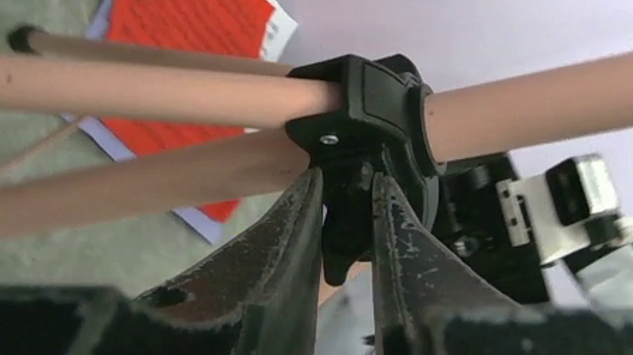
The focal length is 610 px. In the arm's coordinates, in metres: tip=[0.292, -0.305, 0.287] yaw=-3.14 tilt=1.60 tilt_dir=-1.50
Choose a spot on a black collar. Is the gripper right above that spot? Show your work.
Black collar: pixel (364, 113)
Going straight down, the gripper lands at: (349, 186)
Offset right in the image ≈ -0.016 m (measured parallel to the ground, though from here the point appears right of the landing spot)
Offset up in the image ≈ 0.008 m
Image right, in the arm's axes = (cos(yaw), sin(yaw)) = (cos(-3.14), sin(-3.14)) = (-1.000, -0.002)
Image up, in the arm's axes = (-sin(yaw), cos(yaw)) = (0.002, -1.000)
Move = offset right × image right + offset up × image up = -0.016 × (-1.000, -0.002) + 0.008 × (0.002, -1.000) = (0.016, -0.008) m
Goal = tip + move = (0.292, -0.305) + (0.016, -0.008) = (0.308, -0.313) m
Length of the move = √(0.016² + (-0.008)²) = 0.018 m
Lined up (within 0.02 m)? 0.018 < 0.02, so yes
